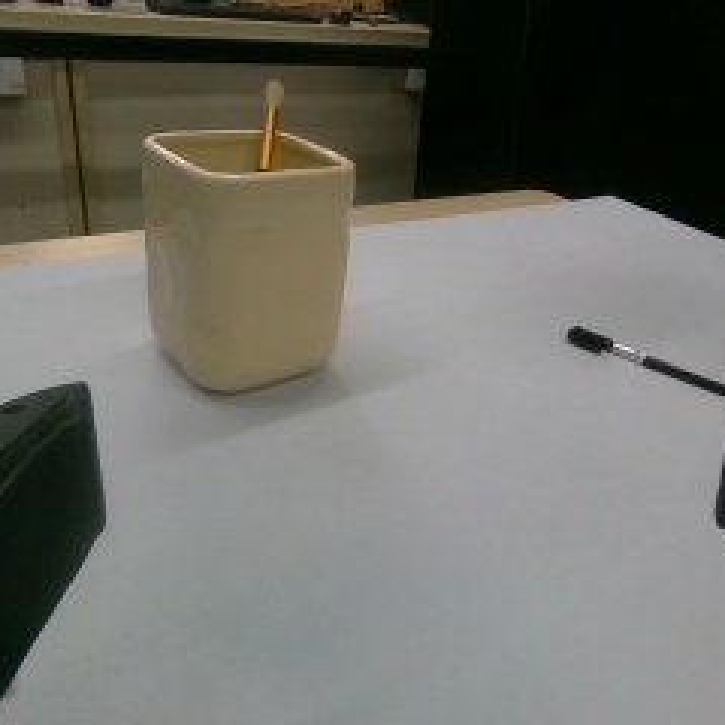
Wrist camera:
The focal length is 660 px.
true width of the cup located at column 243, row 225:
9.4 centimeters
Distance (the gold-handled makeup brush located at column 276, row 92, the cup located at column 243, row 225):
10.6 centimeters
the gold-handled makeup brush located at column 276, row 92 vs the cup located at column 243, row 225 farther:
the gold-handled makeup brush
the cup located at column 243, row 225 length estimate:
13.6 centimeters
